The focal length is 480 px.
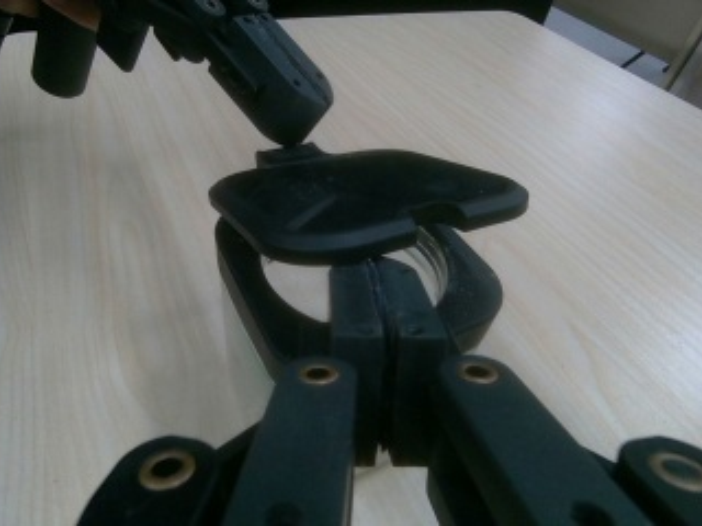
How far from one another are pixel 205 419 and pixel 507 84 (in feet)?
1.348

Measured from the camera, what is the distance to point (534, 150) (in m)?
0.377

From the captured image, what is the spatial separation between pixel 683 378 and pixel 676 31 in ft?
5.245

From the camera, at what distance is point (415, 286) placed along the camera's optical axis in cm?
9.4

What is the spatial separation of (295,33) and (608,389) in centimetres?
41.8

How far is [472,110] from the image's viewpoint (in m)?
0.410

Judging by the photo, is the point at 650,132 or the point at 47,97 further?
the point at 650,132

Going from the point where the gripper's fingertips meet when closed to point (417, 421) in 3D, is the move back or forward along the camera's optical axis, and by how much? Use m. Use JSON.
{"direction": "back", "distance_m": 0.034}

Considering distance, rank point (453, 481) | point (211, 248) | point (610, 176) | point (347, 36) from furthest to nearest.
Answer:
1. point (347, 36)
2. point (610, 176)
3. point (211, 248)
4. point (453, 481)

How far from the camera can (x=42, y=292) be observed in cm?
21.8

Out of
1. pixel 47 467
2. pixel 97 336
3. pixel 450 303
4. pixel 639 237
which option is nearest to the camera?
pixel 450 303

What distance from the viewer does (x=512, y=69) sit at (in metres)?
0.483

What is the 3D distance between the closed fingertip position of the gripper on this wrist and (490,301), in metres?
0.033

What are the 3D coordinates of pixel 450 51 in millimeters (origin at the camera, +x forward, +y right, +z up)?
(496, 102, 218)

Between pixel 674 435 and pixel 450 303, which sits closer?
pixel 450 303

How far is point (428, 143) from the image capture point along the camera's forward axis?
1.189 feet

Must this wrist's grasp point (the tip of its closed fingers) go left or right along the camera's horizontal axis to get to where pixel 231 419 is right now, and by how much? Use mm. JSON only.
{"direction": "left", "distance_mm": 50}

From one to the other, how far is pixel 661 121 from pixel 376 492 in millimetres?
437

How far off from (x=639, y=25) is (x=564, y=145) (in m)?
1.446

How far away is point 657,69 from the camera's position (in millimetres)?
2017

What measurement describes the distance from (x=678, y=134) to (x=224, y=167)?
0.393 m

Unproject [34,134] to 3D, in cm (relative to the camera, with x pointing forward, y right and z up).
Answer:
(30.2, -20.9, 8.5)

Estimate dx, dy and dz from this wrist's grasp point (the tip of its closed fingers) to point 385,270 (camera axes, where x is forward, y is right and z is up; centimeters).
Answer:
(-1.2, 0.5, 0.5)

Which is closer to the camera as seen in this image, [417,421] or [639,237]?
[417,421]

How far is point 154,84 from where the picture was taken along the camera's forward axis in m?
0.367

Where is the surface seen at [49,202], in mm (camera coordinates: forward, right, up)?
(260, -172, 34)

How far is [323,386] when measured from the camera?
0.219 feet
